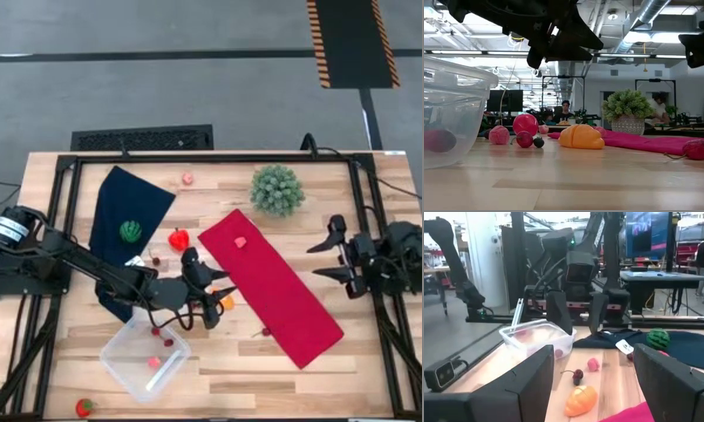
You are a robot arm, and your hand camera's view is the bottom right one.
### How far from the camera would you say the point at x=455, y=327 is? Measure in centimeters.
358.2 centimeters

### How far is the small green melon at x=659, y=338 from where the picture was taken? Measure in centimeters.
52.6 centimeters

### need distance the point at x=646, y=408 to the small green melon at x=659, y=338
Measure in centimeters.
24.7 centimeters

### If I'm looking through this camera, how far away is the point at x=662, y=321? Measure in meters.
0.750 meters

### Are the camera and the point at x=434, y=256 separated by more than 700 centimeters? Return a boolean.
false

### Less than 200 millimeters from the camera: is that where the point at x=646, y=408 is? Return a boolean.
false

